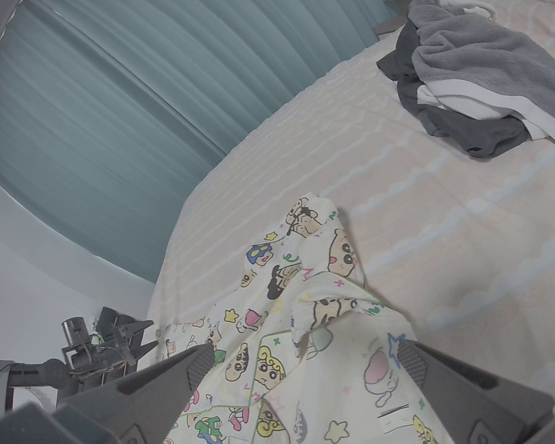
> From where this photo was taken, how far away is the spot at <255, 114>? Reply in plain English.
1215 millimeters.
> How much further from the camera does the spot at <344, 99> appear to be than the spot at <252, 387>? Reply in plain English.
Approximately 302 millimeters.
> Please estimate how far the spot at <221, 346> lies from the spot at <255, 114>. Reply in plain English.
~1297 millimeters
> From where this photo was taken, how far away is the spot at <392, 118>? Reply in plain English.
297 millimeters from the camera.
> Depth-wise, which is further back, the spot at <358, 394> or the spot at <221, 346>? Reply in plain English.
That would be the spot at <221, 346>.
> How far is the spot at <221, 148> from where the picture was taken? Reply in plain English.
It's about 1315 millimeters away.
